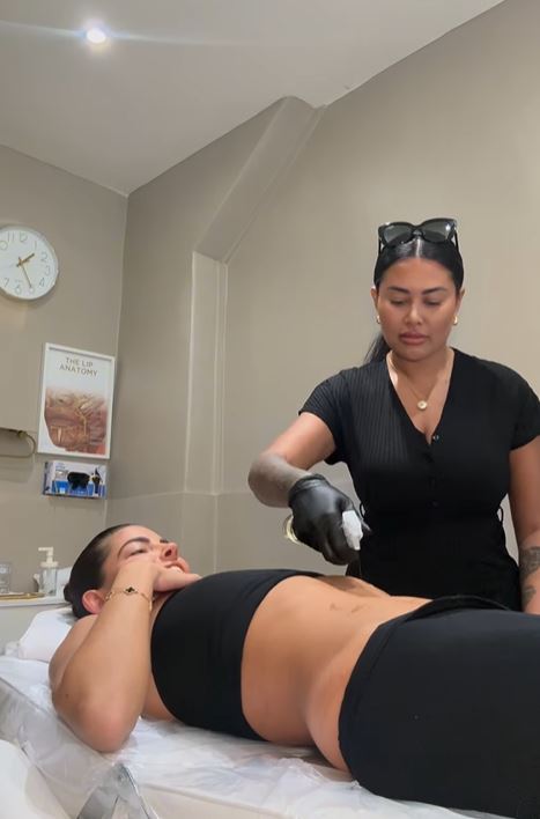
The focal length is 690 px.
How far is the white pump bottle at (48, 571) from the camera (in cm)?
220.1
